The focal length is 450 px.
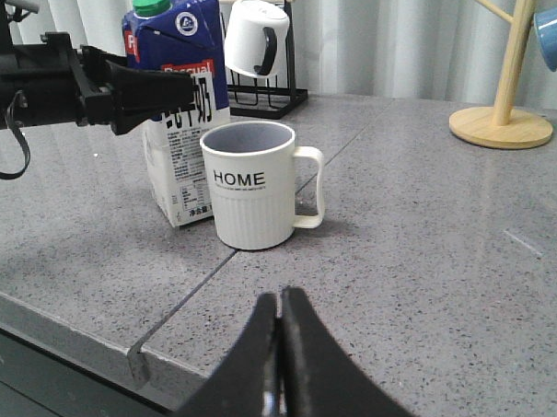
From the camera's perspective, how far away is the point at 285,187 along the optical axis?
387mm

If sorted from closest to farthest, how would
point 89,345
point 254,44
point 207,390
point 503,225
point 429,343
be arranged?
point 207,390
point 429,343
point 89,345
point 503,225
point 254,44

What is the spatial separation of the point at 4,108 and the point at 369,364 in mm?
311

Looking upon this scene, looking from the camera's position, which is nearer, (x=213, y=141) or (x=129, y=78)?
(x=129, y=78)

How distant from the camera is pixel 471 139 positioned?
58.5cm

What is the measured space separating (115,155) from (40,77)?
304 mm

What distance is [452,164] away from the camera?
54.0 cm

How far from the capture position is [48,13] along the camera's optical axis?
1095 mm

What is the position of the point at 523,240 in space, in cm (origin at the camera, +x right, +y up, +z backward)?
(21.3, -2.8, -39.9)

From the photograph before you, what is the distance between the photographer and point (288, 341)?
0.09 meters

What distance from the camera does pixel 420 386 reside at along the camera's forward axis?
27.8 centimetres

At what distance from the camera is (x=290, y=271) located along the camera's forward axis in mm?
381

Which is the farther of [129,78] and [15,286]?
[15,286]

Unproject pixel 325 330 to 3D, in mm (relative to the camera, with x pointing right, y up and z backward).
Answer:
(9, -25, -92)

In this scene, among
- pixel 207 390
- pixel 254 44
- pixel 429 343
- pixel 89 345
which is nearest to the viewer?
pixel 207 390

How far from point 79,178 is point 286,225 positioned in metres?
0.31

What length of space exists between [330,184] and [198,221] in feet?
0.51

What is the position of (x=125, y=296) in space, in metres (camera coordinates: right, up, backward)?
(-0.122, -0.071, -0.365)

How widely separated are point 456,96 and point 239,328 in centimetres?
61.7

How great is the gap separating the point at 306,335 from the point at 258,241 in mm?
313

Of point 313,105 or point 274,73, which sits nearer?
point 274,73

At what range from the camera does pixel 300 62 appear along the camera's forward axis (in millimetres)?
845

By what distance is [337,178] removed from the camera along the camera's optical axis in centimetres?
52.8
